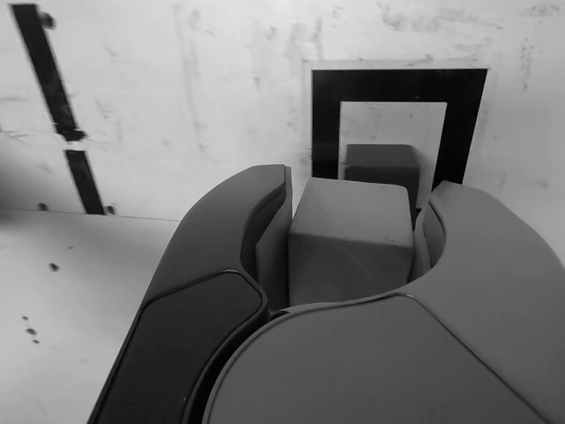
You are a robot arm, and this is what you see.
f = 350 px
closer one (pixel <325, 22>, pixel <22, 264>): pixel <325, 22>
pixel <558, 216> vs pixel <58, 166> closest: pixel <558, 216>
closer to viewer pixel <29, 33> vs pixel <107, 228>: pixel <29, 33>
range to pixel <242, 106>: 220 mm
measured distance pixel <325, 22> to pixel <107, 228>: 231 mm
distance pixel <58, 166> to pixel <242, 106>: 161 mm
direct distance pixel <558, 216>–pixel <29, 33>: 361 mm
